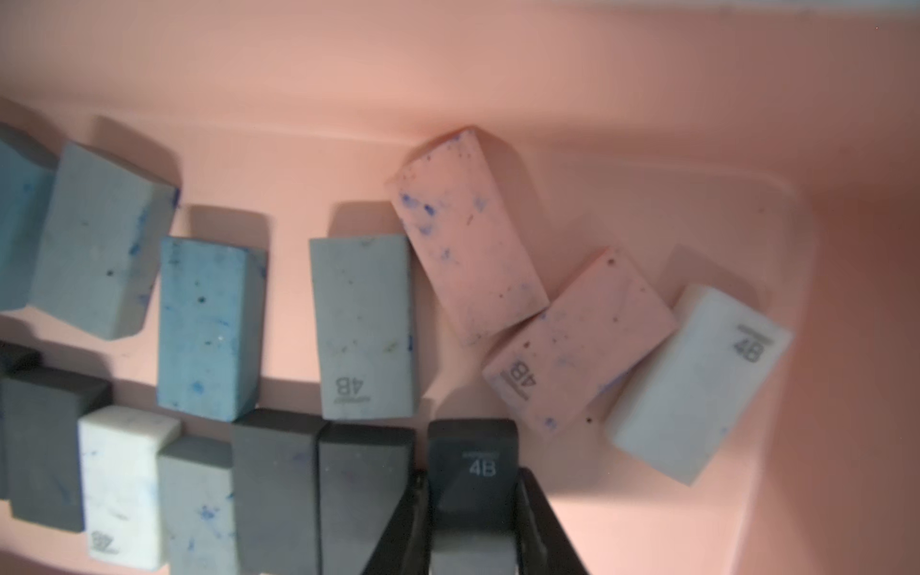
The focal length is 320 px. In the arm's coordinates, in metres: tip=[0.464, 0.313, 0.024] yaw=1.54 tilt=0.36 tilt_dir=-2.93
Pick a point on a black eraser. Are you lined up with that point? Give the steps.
Black eraser: at (473, 458)
Where the gripper would land: (465, 480)
Offset right in the picture: about 0.004 m
Offset up in the picture: about 0.014 m
Picture right, in the arm's axes = (cos(yaw), sin(yaw)) = (cos(1.54), sin(1.54)) = (0.031, 1.000)
Picture up, in the arm's axes = (-sin(yaw), cos(yaw)) = (-1.000, 0.031)
Move = offset right * picture right + offset up * picture up = 0.004 * (0.031, 1.000) + 0.014 * (-1.000, 0.031) = (-0.014, 0.004) m
New position = tip + move = (0.464, 0.313) + (-0.014, 0.004) = (0.450, 0.317) m
Distance to move = sqrt((-0.014)^2 + 0.004^2) = 0.015 m
Lined up (within 0.02 m)? 0.015 < 0.02, so yes
